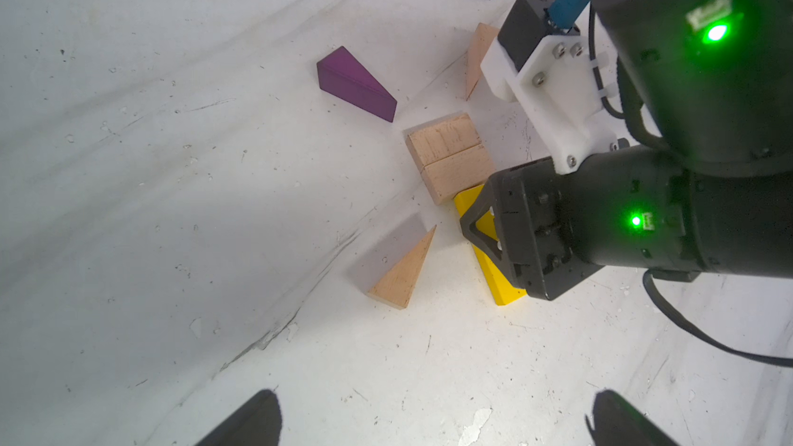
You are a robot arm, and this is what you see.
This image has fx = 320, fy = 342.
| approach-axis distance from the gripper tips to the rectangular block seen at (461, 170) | 18.9 cm |
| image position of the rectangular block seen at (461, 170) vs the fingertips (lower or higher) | higher |
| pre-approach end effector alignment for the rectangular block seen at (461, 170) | right by 1.7 cm and up by 1.1 cm |
